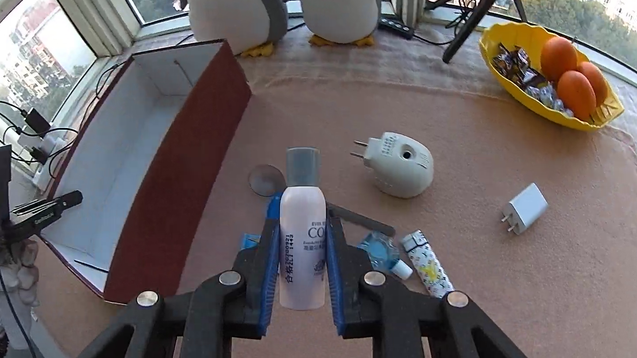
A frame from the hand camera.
From where this photo was taken, how far away is the small white bottle at x=304, y=209? Round it.
0.11 metres.

From where this photo was taken, how far away is the white charger at x=522, y=211? Round it.
0.19 metres.

is the small white bottle at x=304, y=209 thinner than 0.03 metres across
(Y/N)
Y.

Calculate the distance from the white charger at x=522, y=211 to the small white bottle at x=304, y=209. Round it.
0.23 metres.

